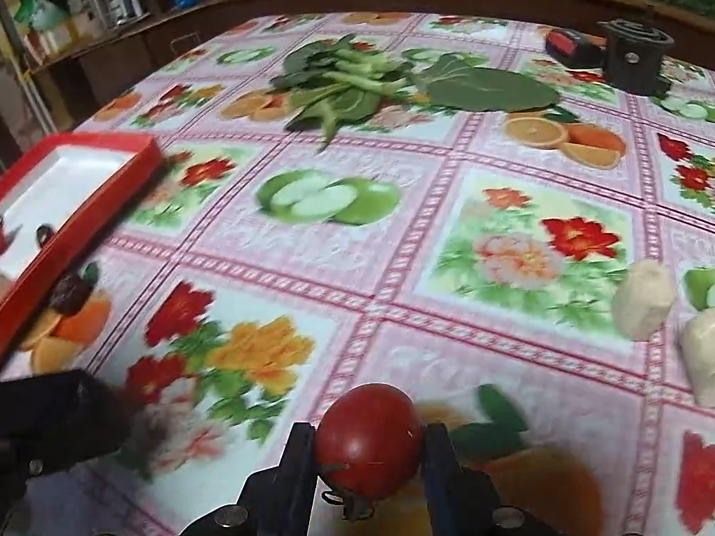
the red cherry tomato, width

3.0cm.

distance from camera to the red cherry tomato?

10.3cm.

